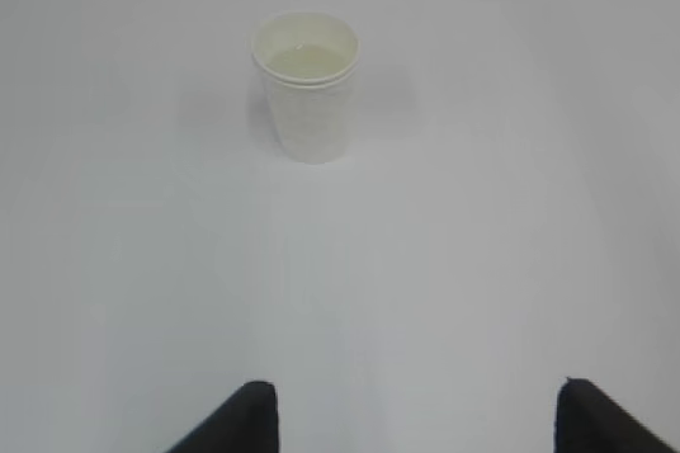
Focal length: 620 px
shift to point the jaws at the paper cup - 2.6 inches left / 1.4 inches up.
measured depth of the paper cup - 15.5 inches.
